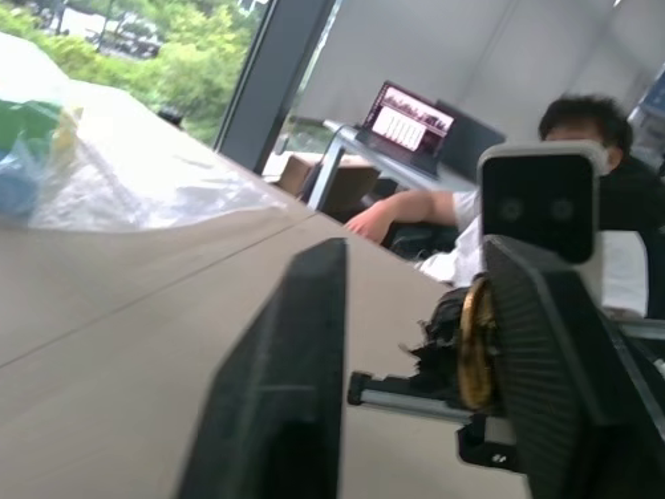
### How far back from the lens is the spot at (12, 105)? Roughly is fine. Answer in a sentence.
The depth of the spot at (12, 105) is 42 centimeters.

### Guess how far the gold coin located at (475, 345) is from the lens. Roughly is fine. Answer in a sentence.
Relative to the camera, the gold coin located at (475, 345) sits at a depth of 10 centimeters.

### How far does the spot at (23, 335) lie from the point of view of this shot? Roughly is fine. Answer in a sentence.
The z-distance from the camera to the spot at (23, 335) is 35 centimeters.

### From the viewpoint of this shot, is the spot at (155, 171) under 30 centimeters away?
No.

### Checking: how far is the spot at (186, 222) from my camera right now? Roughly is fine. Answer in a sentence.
The spot at (186, 222) appears at a camera distance of 56 centimeters.

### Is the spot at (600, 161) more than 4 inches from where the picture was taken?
Yes.

